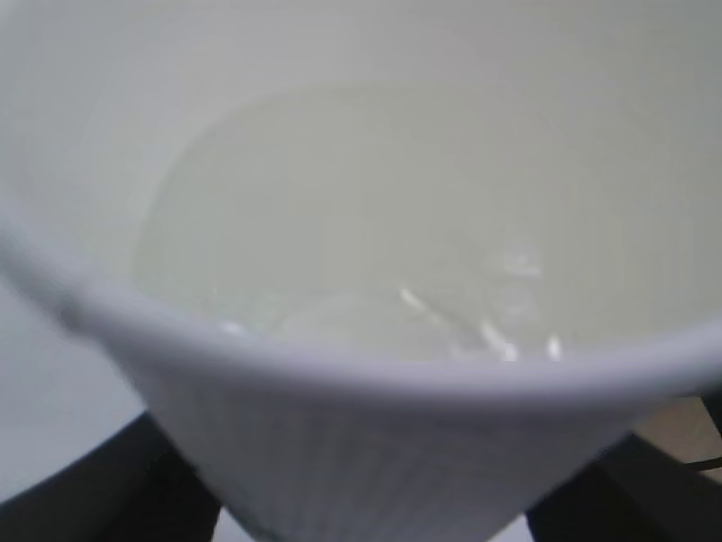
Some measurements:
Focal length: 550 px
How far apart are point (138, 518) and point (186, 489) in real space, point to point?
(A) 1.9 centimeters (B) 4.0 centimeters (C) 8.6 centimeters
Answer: (A)
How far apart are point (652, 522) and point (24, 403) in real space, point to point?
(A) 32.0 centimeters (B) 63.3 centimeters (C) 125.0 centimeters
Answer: (A)
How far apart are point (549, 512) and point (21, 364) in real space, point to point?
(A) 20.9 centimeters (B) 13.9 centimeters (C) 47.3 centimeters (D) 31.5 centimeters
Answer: (D)
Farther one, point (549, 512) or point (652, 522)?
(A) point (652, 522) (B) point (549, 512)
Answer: (B)
